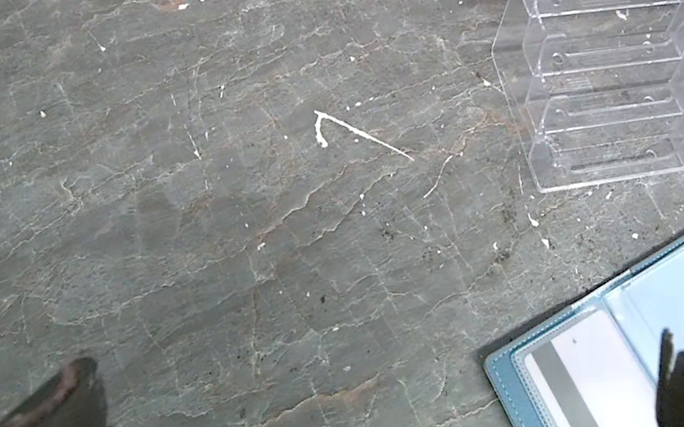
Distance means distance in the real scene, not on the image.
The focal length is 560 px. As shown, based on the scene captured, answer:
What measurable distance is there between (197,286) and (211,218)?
1.40 inches

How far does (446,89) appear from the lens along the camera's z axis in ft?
1.21

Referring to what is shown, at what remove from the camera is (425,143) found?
354 millimetres

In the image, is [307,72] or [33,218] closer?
[33,218]

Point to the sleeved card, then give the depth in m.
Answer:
[587, 408], 0.293 m

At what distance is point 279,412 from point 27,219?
171mm

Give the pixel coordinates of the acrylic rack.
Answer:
(613,51)

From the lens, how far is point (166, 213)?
338 millimetres

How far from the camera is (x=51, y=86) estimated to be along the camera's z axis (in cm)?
36.7

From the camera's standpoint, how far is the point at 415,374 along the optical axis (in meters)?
0.31

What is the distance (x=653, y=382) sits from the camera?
29.7 centimetres

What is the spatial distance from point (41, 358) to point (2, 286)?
0.144ft

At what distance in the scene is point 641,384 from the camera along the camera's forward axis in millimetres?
297

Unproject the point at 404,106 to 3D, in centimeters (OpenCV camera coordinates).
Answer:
(4.1, -6.7, 36.3)

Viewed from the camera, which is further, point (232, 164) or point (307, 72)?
point (307, 72)

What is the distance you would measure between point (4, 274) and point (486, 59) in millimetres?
309

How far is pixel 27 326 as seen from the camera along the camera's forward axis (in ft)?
1.04

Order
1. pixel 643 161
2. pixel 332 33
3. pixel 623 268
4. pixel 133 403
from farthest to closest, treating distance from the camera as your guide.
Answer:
pixel 332 33
pixel 643 161
pixel 623 268
pixel 133 403

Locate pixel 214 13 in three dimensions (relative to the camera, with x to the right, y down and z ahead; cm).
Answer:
(-9.0, -13.3, 38.9)
